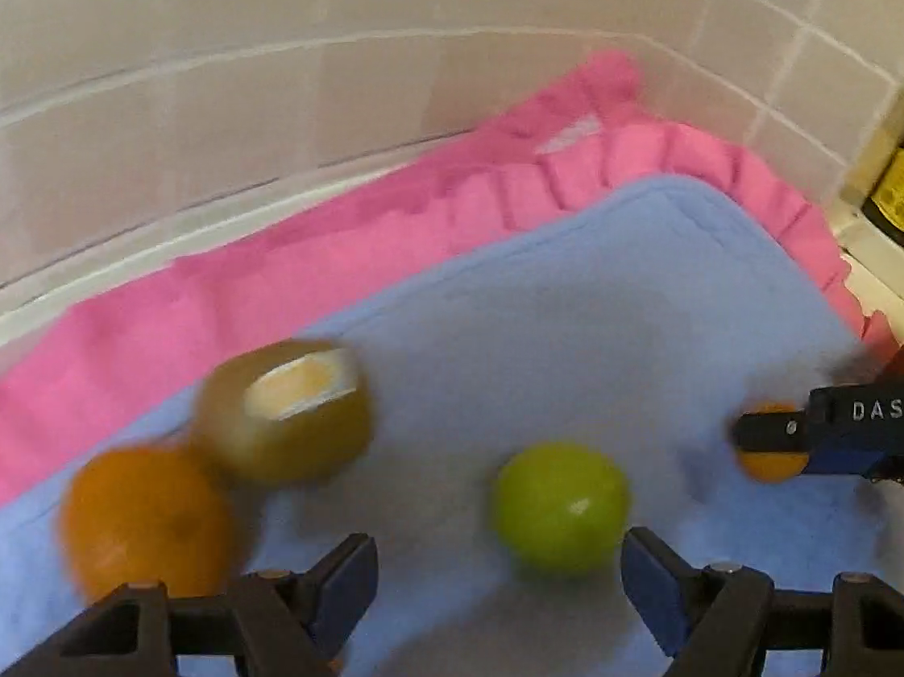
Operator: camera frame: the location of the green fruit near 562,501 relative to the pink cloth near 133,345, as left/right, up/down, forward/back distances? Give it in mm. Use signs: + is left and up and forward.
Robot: -171, -54, -22
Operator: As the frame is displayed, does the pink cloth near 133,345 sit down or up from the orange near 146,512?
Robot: up
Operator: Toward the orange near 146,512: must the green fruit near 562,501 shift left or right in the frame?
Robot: left
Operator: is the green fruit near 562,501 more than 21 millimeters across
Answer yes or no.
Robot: Yes
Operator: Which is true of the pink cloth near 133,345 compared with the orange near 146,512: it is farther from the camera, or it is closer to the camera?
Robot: farther
